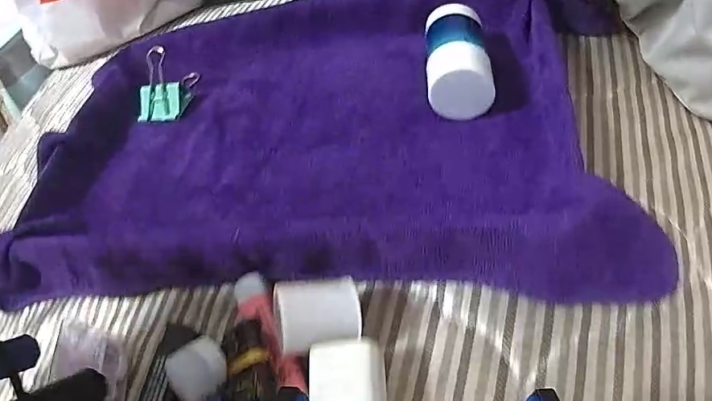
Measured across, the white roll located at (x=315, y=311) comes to 33 millimeters.
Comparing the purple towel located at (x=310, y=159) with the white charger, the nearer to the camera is the white charger.
